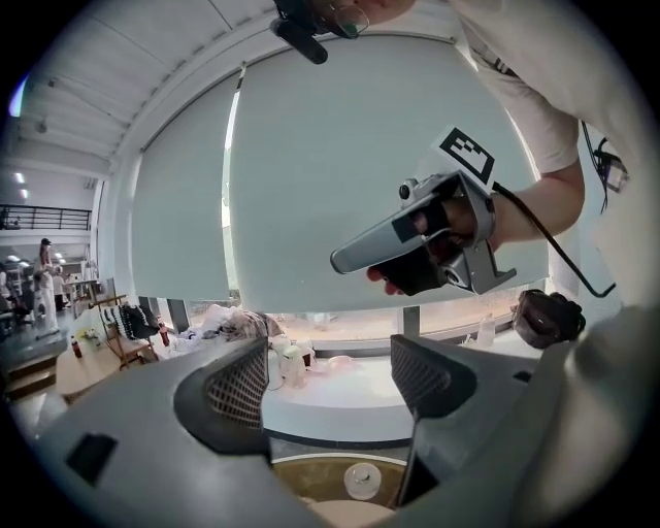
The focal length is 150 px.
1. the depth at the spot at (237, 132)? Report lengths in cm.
68.5 cm
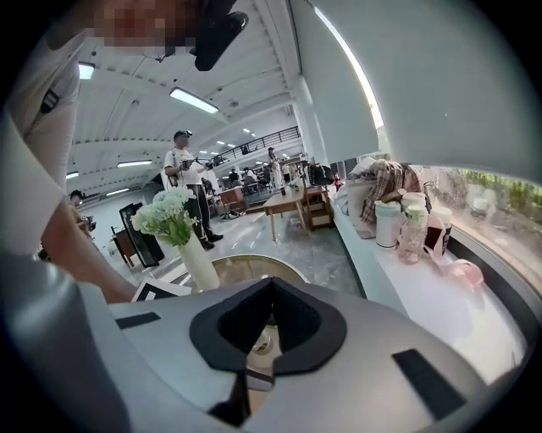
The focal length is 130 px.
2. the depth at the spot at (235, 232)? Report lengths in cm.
231.8 cm
